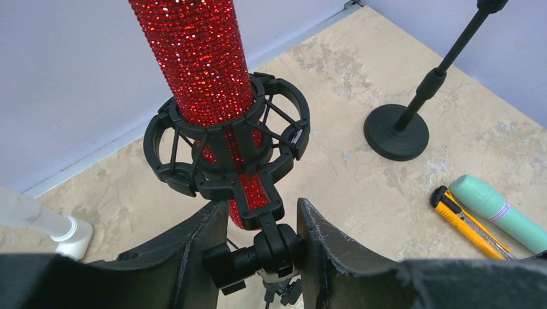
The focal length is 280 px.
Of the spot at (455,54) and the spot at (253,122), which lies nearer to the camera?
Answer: The spot at (253,122)
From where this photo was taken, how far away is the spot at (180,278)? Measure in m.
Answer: About 0.067 m
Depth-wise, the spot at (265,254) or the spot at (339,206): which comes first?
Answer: The spot at (265,254)
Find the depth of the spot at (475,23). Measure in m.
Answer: About 0.286 m
